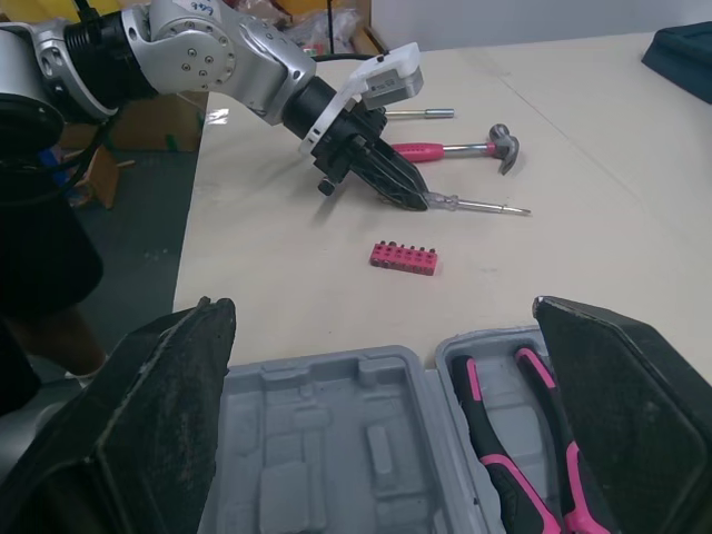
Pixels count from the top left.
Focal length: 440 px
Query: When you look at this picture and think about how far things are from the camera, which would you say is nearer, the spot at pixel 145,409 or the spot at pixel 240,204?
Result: spot at pixel 145,409
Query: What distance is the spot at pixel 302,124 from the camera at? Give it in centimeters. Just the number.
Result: 35.7
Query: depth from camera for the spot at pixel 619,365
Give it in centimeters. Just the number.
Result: 7.0
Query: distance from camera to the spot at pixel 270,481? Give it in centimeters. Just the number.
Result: 20.6
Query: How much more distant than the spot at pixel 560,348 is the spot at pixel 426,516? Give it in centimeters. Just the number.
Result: 10.6
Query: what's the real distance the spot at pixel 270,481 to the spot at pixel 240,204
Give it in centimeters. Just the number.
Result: 25.6
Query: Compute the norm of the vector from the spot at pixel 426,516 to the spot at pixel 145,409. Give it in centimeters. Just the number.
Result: 17.6
